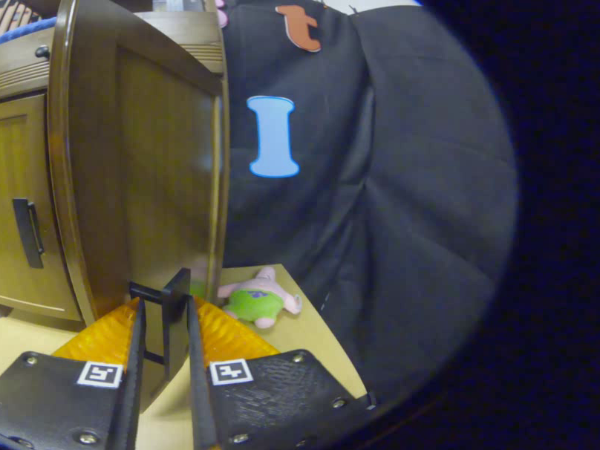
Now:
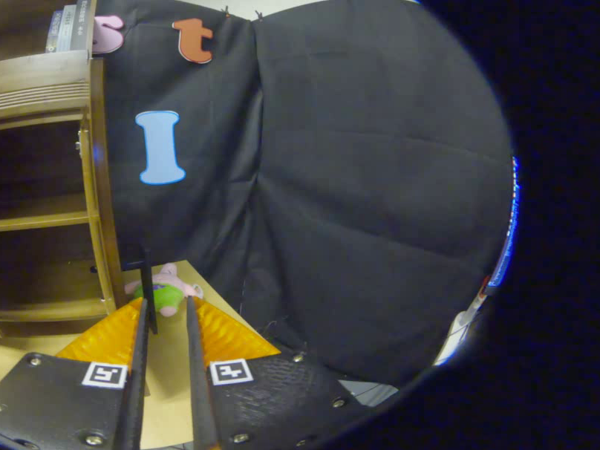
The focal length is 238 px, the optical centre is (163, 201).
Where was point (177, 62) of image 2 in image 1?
[287, 47]
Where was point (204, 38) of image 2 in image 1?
[310, 27]
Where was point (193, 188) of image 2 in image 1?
[303, 185]
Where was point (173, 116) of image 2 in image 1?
[287, 104]
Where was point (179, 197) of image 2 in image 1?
[288, 194]
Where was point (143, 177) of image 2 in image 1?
[253, 167]
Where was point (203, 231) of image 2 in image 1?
[305, 234]
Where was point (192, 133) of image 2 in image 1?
[308, 124]
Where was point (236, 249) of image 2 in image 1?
[331, 257]
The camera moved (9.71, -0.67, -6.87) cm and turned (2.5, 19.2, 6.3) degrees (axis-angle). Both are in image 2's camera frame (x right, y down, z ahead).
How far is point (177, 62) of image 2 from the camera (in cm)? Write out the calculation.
Match in image 1: (287, 47)
Lens distortion: too large to triangulate
Depth: about 79.4 cm
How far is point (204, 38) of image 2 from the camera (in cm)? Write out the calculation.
Match in image 1: (310, 27)
Lens distortion: too large to triangulate
Depth: about 79.5 cm
